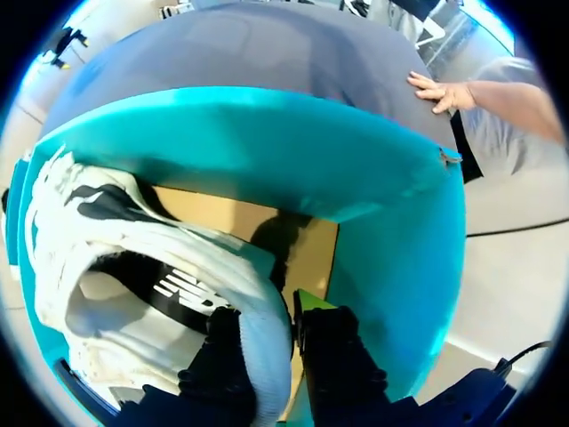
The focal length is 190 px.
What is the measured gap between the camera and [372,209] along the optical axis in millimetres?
112

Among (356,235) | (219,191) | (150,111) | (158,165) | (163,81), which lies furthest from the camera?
(163,81)

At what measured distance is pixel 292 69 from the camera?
21.4 centimetres

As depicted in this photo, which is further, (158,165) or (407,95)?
(407,95)

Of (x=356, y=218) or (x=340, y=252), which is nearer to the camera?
(x=356, y=218)

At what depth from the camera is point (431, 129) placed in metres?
0.216

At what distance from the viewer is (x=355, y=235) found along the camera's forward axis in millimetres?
136

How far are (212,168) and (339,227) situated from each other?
0.126m

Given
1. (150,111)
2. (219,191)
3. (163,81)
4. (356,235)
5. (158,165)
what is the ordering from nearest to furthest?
1. (150,111)
2. (158,165)
3. (356,235)
4. (219,191)
5. (163,81)

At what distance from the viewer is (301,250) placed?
17.5 cm

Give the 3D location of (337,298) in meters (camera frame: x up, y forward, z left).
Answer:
(-0.067, 0.143, -0.045)

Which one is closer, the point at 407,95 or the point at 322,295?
the point at 322,295

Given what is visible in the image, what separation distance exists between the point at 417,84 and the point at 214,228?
42.9cm

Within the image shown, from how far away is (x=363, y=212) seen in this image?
12.4cm

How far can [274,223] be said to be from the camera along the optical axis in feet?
0.581

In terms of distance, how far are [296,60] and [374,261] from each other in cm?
30.2

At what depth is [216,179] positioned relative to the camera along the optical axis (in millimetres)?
121

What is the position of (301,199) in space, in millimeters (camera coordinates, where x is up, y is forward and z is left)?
(13, 133, -13)

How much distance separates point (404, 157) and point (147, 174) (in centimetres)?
18.6

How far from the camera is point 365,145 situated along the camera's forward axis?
0.179ft

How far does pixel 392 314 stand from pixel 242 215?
14.9 centimetres

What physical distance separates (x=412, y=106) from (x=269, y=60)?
245 millimetres

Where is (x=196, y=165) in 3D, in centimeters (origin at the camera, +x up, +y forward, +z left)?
(3.1, 10.1, 5.1)
